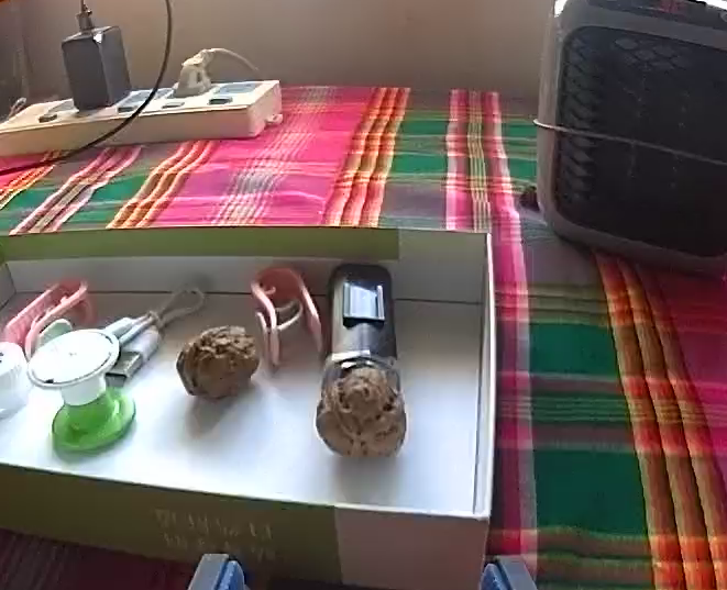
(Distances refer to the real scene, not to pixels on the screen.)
How far is pixel <394, 313> to pixel <429, 256>?
=> 2.8 cm
Pixel <429, 256> is how far from the camera?
=> 27.8 cm
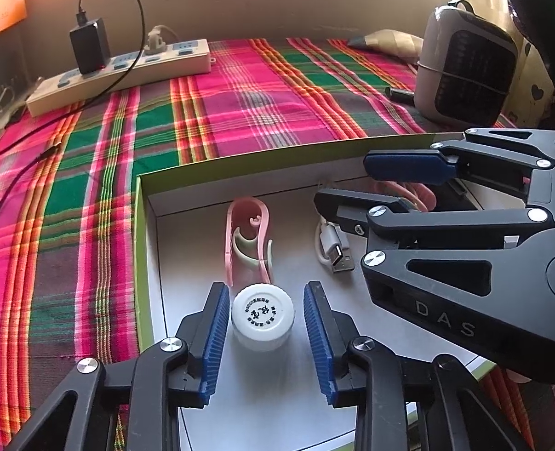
How far is pixel <164, 50> to pixel <120, 318>?
=> 32.2 cm
Pixel <164, 50> is how far from the camera?
=> 28.8 cm
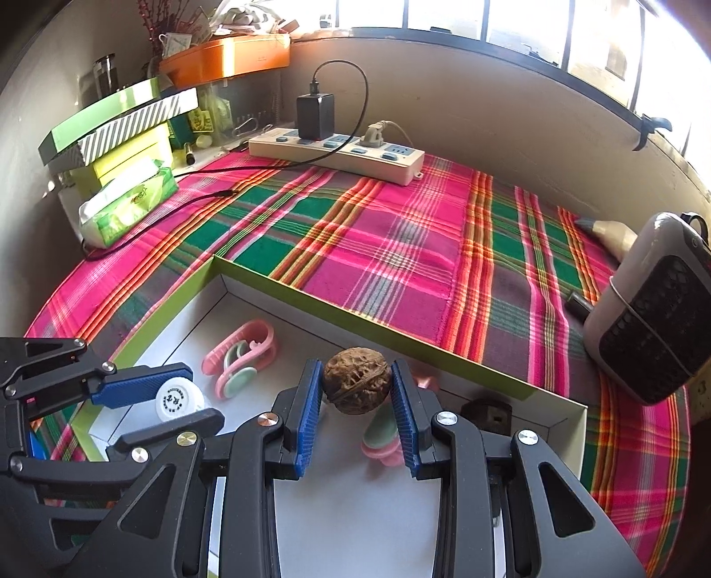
How far is pixel <238, 350> to pixel <232, 346>?
=> 0.5 cm
Pixel <214, 352> is how far from the camera?
=> 13.4 cm
